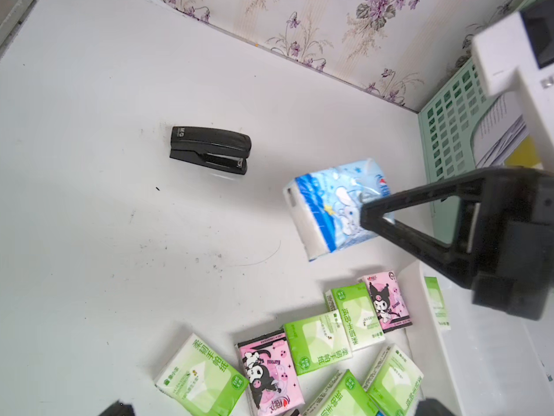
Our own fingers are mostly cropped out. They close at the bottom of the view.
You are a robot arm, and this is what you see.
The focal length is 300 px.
Operator: Distance of the box at pixel 342,412 from the gripper fingertips (inches)?
Robot: 9.9 in.
Operator: Distance of the black stapler from the gripper fingertips (inches)?
Robot: 13.3 in.
Operator: Distance of the light green pack at pixel 198,377 from the gripper fingertips (inches)?
Robot: 8.1 in.
